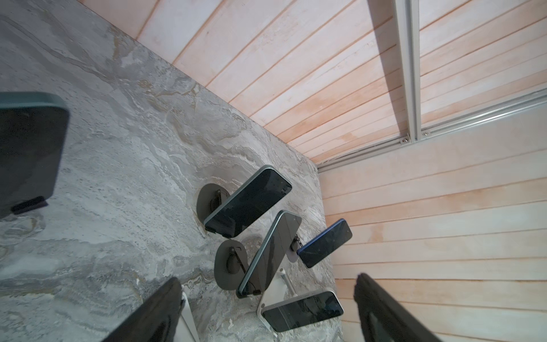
For the fingers to point right at the white stand seen at (274,293), the wrist-cam view says move down.
In camera coordinates, the white stand seen at (274,293) has a depth of 44.5 cm.
The side-to-side move that centers the gripper on the white stand seen at (274,293) is 1.9 cm to the right.
The remaining forward travel before the fingers are even with the dark round stand seen at (213,195) is 25.8 cm.
The axial distance from the jaws to the large dark phone seen at (266,187) is 19.4 cm.
To line the gripper up with the dark round stand seen at (213,195), it needs to move 10.1 cm to the left.
